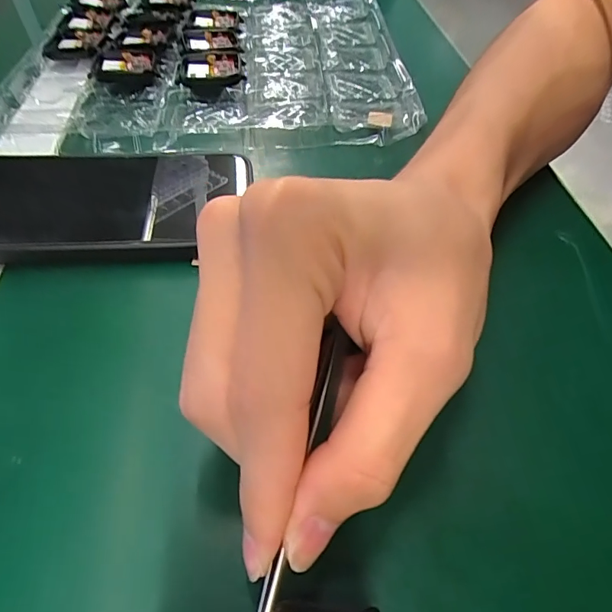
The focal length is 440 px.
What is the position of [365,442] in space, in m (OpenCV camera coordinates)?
(0.015, 0.035, 0.111)

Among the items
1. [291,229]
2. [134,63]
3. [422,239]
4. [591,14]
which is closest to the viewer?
[291,229]

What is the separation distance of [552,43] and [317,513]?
28.0 cm

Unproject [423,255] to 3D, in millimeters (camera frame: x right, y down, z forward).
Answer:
(33, -14, 129)

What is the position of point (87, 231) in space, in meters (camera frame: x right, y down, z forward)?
(-0.104, -0.035, 0.209)

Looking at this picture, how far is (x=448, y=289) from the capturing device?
0.13 m

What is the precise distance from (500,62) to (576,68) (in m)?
0.04

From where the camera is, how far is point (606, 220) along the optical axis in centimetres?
149.2

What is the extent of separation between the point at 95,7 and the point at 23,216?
12.43 inches

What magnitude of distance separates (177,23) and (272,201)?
36.5cm

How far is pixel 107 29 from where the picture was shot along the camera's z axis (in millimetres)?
381

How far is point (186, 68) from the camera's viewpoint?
1.075 feet

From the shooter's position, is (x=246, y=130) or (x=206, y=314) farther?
(x=246, y=130)

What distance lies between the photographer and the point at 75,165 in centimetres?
24.8

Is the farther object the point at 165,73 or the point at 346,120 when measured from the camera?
the point at 165,73

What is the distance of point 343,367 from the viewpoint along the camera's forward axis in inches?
5.72

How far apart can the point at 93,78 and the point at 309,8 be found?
22.2 cm

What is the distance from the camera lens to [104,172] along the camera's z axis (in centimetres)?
24.4

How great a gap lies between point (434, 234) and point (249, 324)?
61 mm

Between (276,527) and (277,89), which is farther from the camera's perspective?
(277,89)

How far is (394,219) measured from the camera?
12.7 centimetres

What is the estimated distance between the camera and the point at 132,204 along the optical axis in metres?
0.23

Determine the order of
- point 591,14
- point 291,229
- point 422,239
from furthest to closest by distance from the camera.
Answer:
point 591,14
point 422,239
point 291,229
